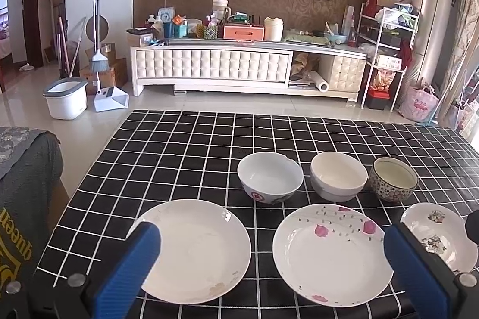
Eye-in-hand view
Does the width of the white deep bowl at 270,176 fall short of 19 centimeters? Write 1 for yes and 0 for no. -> 1
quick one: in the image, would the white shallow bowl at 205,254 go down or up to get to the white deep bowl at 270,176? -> up
